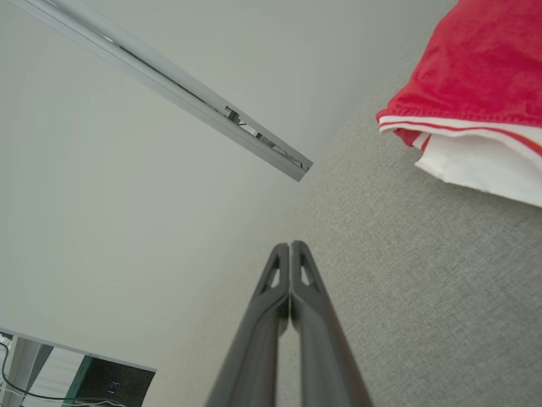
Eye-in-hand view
Okay, the spot at <99, 275> versus the spot at <349, 82>: which one's closer to the camera? Tell me briefly. -> The spot at <349, 82> is nearer.
Of the spot at <77, 275> and the spot at <77, 52>, is the latter farther from the camera? -> nope
depth from camera for the spot at <485, 196>
Tell me briefly. -> I'd estimate 6.1 inches.
What is the distance between the camera and the spot at <496, 172>? Tell me briefly. -> The depth is 6.0 inches.
distance from camera to the spot at <45, 38>? Tell me briefly. -> Roughly 22.7 inches from the viewpoint.
